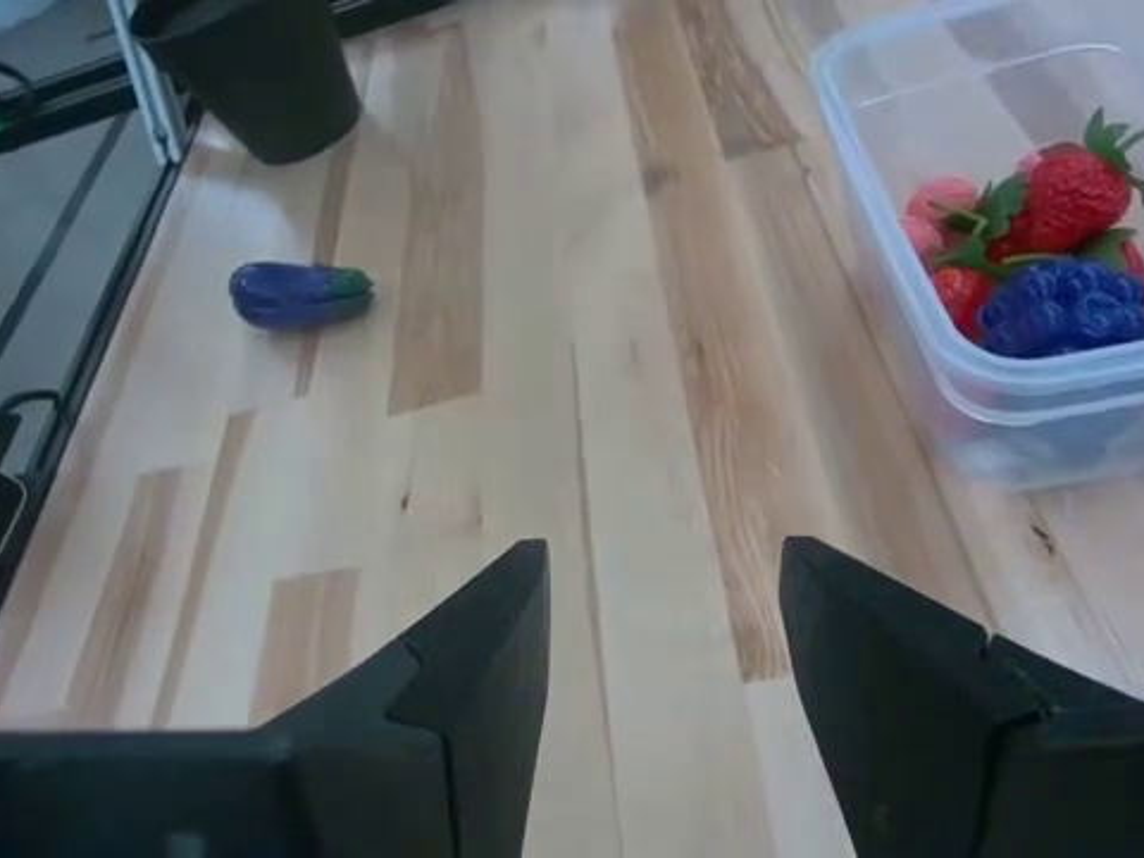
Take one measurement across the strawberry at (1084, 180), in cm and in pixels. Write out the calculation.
Physical span ≈ 3.1 cm
Opposite edges: (1058, 150), (1119, 220)
Apparent span = √((1119 - 1058)² + (220 - 150)²) = 93 px
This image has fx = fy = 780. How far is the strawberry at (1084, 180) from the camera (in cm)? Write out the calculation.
Depth = focal length · physical span / apparent span = 780 · 3.1 / 93 = 26.0 cm
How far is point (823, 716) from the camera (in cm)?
9.1
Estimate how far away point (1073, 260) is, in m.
0.244
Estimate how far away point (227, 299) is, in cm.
44.0
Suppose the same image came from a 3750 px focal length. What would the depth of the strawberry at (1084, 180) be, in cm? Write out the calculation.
Depth = focal length · physical span / apparent span = 3750 · 3.1 / 93 = 125.0 cm
